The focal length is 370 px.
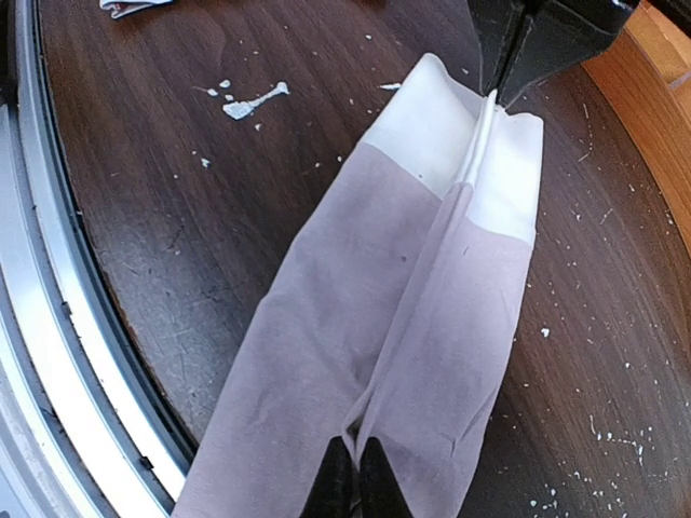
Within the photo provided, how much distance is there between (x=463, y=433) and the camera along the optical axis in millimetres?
137

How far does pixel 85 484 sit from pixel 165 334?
0.261ft

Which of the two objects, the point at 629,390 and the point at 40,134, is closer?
the point at 40,134

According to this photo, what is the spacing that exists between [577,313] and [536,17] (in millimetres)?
147

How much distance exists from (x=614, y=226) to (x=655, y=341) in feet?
0.267

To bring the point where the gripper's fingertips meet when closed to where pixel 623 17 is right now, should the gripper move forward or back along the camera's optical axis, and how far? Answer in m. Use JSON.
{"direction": "back", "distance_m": 0.037}

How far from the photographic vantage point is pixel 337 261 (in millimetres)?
145

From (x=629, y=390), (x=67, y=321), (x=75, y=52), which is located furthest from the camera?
(x=629, y=390)

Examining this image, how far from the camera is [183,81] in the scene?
15.0 cm

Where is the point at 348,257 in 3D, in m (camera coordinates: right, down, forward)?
(-0.001, 0.000, 0.146)

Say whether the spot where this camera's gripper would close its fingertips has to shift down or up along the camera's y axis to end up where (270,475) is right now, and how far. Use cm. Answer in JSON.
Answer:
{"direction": "down", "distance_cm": 2.8}

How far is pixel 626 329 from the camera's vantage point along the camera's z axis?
0.557 ft

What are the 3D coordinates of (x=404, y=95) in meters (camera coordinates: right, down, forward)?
(0.026, -0.079, 0.166)

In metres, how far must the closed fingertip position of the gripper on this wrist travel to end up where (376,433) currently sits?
0.041

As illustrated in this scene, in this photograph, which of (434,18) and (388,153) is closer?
(388,153)

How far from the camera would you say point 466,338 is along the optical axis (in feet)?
0.483

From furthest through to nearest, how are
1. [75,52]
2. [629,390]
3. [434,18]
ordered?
1. [434,18]
2. [629,390]
3. [75,52]

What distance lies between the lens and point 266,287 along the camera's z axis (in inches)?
5.46

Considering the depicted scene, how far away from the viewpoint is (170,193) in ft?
0.455

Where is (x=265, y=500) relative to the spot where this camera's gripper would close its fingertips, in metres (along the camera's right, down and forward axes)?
(-0.034, 0.038, 0.024)

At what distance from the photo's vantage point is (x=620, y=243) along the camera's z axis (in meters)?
0.182

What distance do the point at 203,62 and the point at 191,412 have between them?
16.0cm

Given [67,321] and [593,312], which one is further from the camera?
[593,312]

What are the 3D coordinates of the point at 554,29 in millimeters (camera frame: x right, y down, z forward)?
(53, -59, 72)

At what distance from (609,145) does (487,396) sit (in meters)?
0.189

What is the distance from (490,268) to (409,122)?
0.077 m

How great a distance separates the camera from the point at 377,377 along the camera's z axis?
13.5cm
